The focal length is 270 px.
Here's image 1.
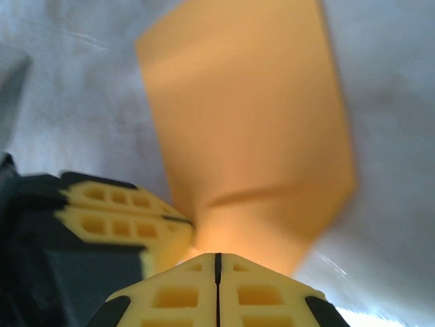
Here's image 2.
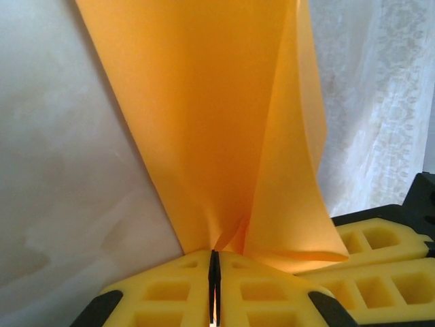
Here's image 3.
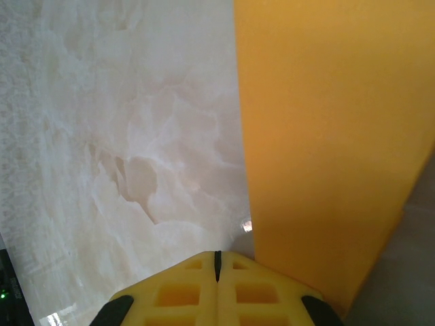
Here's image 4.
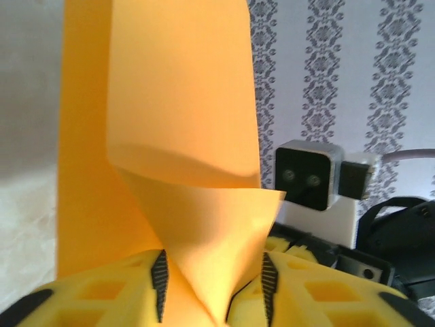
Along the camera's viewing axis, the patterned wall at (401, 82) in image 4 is 531 mm out.
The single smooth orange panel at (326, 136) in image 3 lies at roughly 65 mm from the camera.
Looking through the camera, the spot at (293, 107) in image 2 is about 91 mm away.
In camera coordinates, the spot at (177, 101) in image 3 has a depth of 107 mm.
